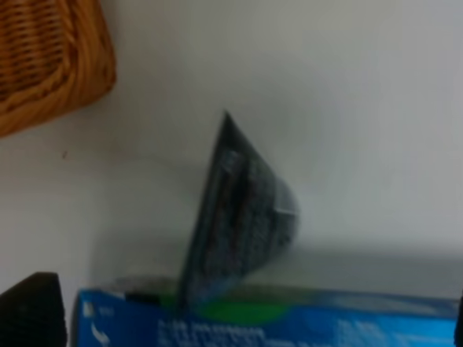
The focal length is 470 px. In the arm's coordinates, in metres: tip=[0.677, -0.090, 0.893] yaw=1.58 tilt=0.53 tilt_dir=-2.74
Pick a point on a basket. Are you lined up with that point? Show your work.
Basket: at (77, 42)
Spot straight below the gripper: (320, 268)
Error right in the image: about -0.126 m
Error up in the image: about 0.126 m
Image right, in the arm's axes = (cos(yaw), sin(yaw)) = (cos(1.58), sin(1.58)) = (-0.009, 1.000)
Image up, in the arm's axes = (-sin(yaw), cos(yaw)) = (-1.000, -0.009)
Move = error right * image right + error up * image up = -0.126 * (-0.009, 1.000) + 0.126 * (-1.000, -0.009) = (-0.125, -0.127) m
New position = tip + move = (0.677, -0.090) + (-0.125, -0.127) = (0.552, -0.217) m
Distance to move = sqrt((-0.125)^2 + (-0.127)^2) = 0.178 m
Lined up (within 0.02 m)? 0.178 >= 0.02, so no
